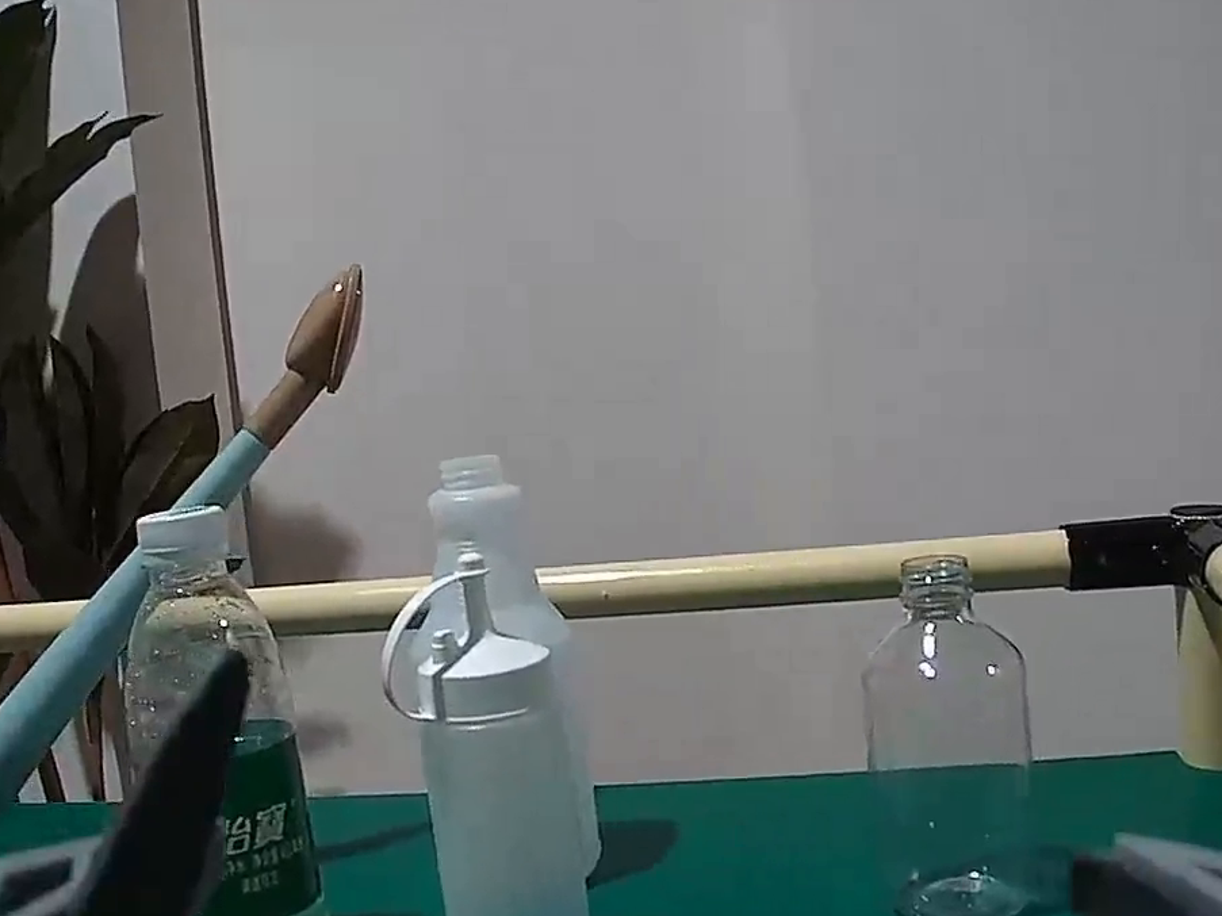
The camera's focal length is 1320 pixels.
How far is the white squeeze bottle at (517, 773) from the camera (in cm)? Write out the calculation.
Physical size ~ 5.0 cm
Endpoints: (429, 795), (570, 761)
Size in the image = sqrt((570 - 429)**2 + (795 - 761)**2) = 145 px
Depth = focal length * physical size / size in the image = 1320 * 5.0 / 145 = 45.5 cm
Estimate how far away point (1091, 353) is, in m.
1.43
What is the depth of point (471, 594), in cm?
46.3
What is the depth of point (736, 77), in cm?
163.7
